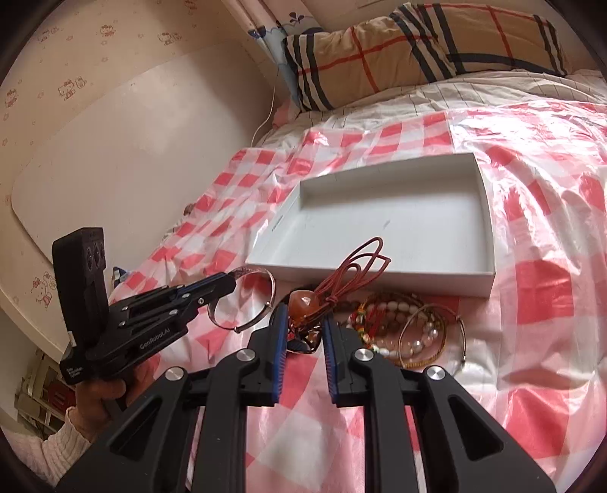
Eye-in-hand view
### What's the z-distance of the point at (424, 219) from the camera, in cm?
24.3cm, roughly.

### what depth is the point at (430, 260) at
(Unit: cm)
20.8cm.

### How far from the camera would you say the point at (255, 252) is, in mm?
About 326mm from the camera.

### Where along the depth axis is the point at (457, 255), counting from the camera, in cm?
It's about 19.3cm away.

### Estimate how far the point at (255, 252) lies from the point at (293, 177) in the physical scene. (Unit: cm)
Best guess: 28.4cm.

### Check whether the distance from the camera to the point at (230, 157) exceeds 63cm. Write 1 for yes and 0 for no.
1

